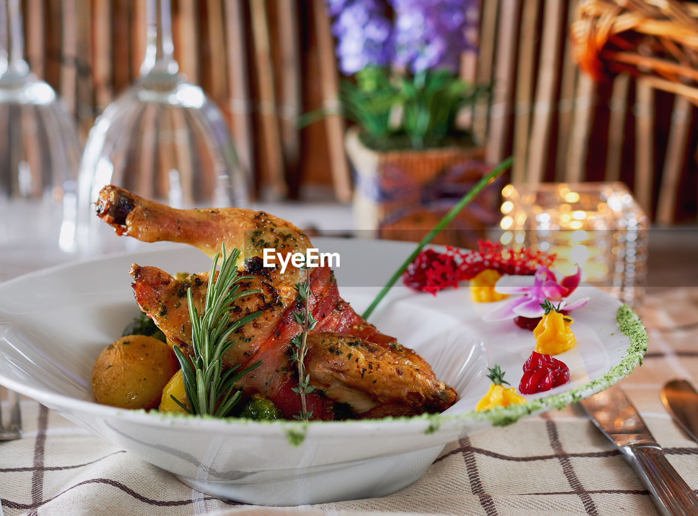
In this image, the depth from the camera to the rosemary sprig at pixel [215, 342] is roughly 381 mm.
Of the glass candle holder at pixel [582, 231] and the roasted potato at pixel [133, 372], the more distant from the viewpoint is the glass candle holder.
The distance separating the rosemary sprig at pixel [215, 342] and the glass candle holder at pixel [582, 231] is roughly 286 mm.
